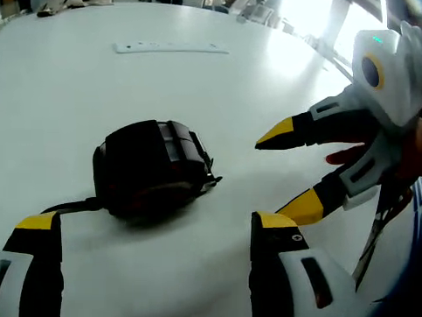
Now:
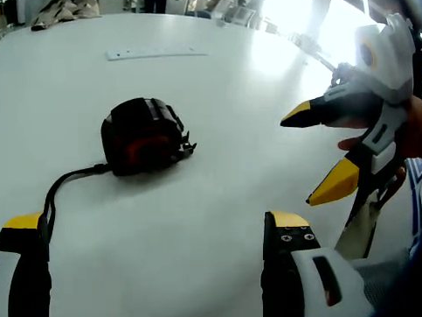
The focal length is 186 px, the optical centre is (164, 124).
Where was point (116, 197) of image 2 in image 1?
[113, 243]
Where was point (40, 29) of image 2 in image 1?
[47, 15]
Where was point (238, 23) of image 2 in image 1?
[256, 21]
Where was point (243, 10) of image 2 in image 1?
[261, 9]
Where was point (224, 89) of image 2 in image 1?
[251, 98]
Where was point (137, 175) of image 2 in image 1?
[141, 215]
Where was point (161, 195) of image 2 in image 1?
[170, 244]
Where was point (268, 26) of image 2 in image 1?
[285, 27]
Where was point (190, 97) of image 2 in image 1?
[213, 106]
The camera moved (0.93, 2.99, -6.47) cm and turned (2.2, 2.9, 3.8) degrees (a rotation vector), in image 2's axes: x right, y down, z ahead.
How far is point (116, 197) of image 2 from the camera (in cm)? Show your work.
In image 1: (113, 243)
Lens distortion: too large to triangulate
Depth ≈ 19.1 cm
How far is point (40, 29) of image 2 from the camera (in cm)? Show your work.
In image 1: (47, 15)
Lens distortion: too large to triangulate
Depth ≈ 60.3 cm
